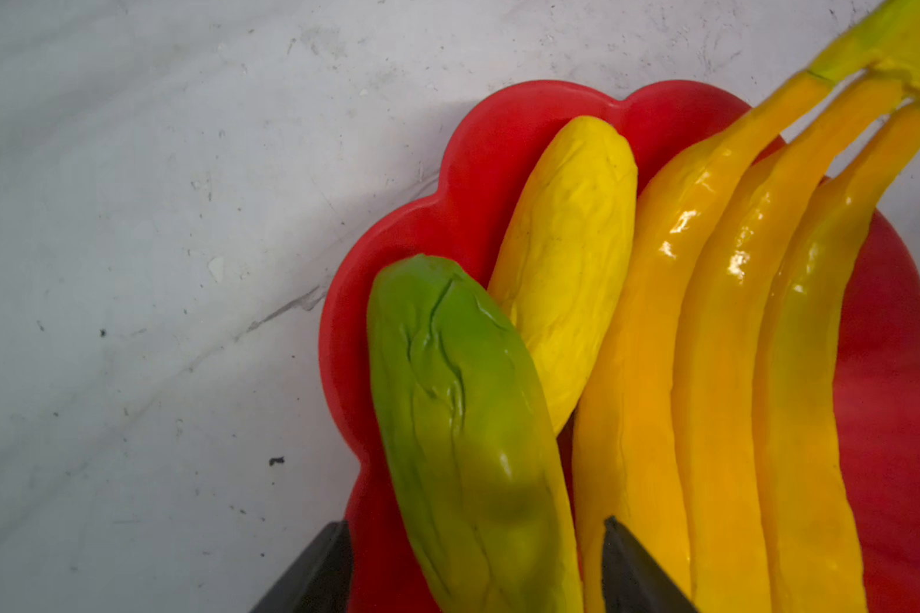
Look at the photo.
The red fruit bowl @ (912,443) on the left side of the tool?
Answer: No
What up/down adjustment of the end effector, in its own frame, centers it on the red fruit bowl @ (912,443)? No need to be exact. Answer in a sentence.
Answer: For the arm to point straight at the red fruit bowl @ (912,443), its up/down shift in the tool frame is 27 millimetres down.
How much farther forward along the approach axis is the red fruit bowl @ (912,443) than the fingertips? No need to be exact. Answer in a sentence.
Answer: Along where the gripper points, the separation between its tips and the red fruit bowl @ (912,443) is 62 millimetres.
